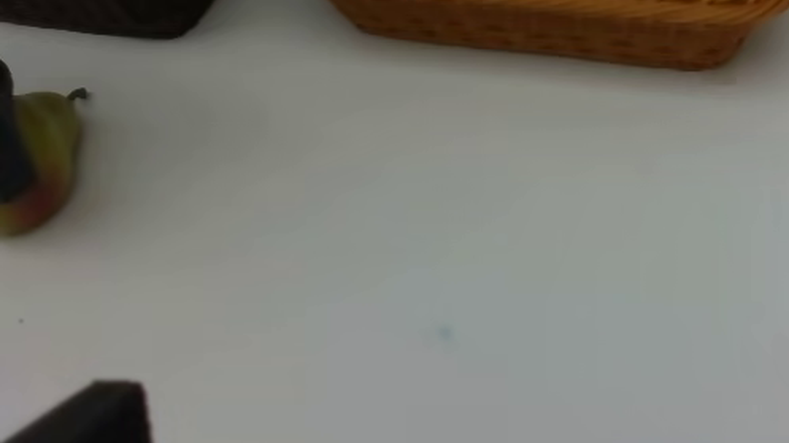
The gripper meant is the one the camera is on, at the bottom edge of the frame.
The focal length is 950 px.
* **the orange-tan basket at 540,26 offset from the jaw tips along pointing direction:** 17 inches
